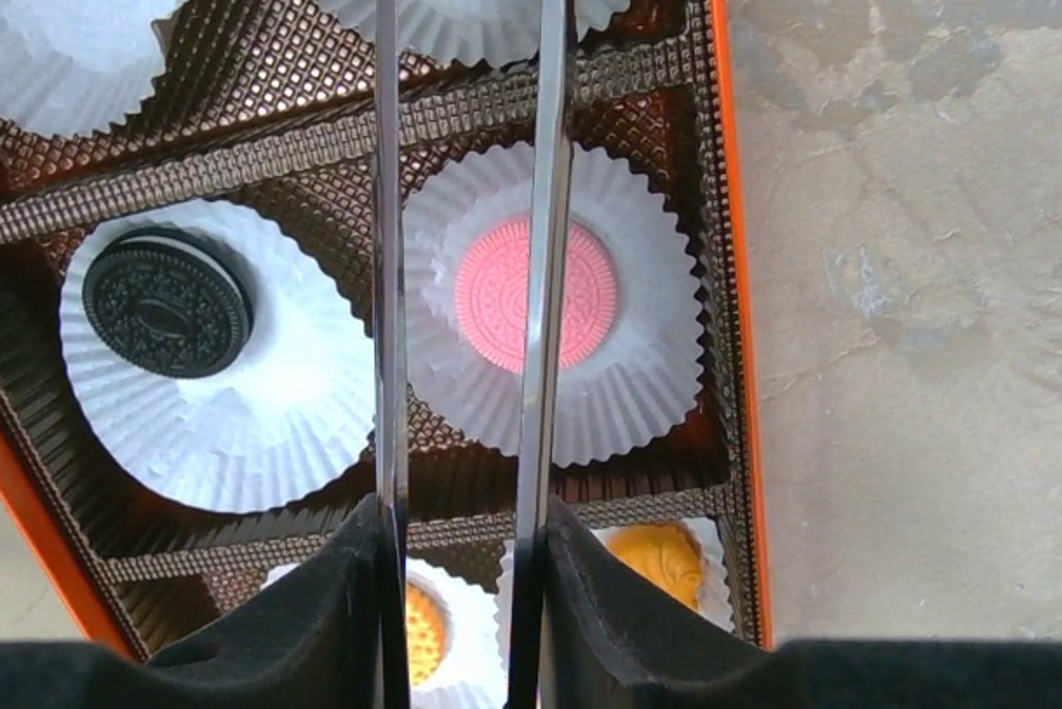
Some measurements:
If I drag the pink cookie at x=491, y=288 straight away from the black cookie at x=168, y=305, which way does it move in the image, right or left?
right

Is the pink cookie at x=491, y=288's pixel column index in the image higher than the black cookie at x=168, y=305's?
yes

